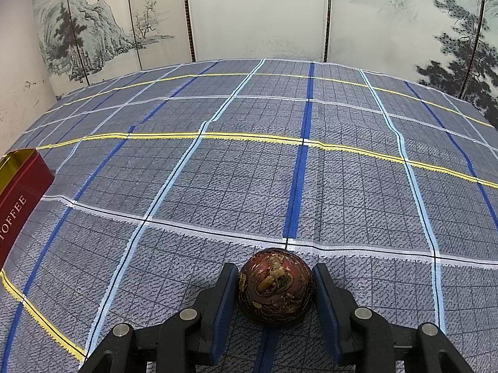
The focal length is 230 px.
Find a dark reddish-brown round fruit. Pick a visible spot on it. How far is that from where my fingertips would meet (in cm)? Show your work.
Where the fingertips would meet: at (275, 274), depth ≈ 12.9 cm
Dark reddish-brown round fruit: at (275, 282), depth ≈ 9.7 cm
Forward = object depth - fingertip depth = 9.7 - 12.9 = -3.2 cm
Right of the fingertips ≈ 0.0 cm
Down from the fingertips ≈ -0.5 cm
Distance = √(forward² + right² + down²) = √((-3.2)² + 0.0² + (-0.5)²) = 3.2 cm
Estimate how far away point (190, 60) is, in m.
0.728
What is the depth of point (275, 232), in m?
0.146
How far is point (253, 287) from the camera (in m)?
0.100
